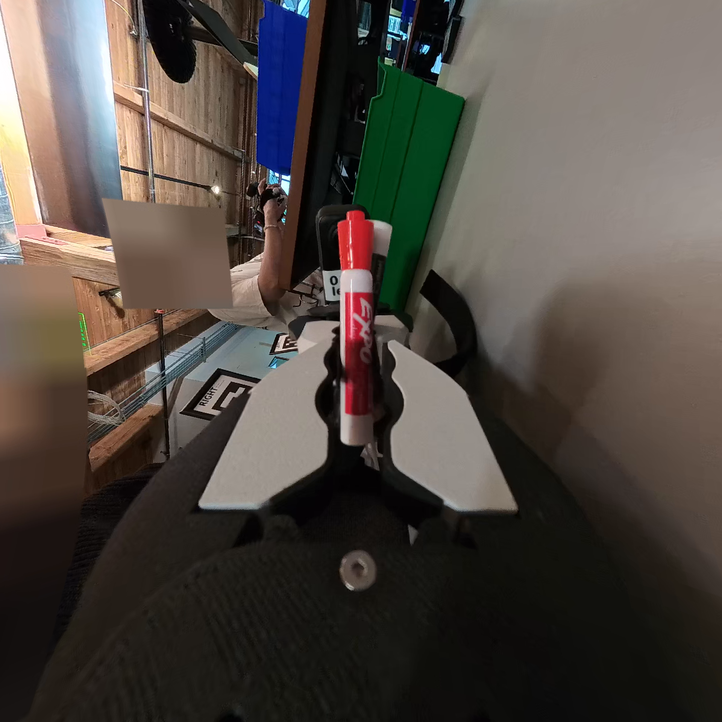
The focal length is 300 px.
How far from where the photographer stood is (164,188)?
12.549 feet

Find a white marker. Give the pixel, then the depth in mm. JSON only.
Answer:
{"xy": [381, 238], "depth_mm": 153}

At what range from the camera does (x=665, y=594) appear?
0.067 metres

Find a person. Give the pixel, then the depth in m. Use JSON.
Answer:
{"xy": [269, 273], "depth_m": 0.927}

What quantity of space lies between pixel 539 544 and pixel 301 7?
735.0 centimetres

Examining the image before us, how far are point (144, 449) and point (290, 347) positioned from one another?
3.973 metres

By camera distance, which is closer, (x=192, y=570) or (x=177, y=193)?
(x=192, y=570)

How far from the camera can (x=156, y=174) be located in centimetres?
357.1

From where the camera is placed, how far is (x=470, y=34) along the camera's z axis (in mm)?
384

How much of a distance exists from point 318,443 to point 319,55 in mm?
836

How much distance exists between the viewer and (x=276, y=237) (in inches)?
34.87

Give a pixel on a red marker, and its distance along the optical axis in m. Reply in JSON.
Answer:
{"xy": [355, 332], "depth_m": 0.146}

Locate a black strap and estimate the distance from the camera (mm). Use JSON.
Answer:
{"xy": [461, 332], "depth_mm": 203}

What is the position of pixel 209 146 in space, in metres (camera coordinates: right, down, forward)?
(-2.291, -3.247, 4.585)

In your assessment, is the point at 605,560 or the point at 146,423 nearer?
the point at 605,560

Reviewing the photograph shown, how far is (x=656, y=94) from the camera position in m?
0.095

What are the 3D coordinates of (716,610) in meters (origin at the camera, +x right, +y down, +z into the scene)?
(0.069, 0.048, 0.058)

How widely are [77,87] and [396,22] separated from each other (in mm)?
4078

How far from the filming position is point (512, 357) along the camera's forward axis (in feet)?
0.475

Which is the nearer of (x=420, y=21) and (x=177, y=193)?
(x=420, y=21)

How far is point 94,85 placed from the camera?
1759 millimetres
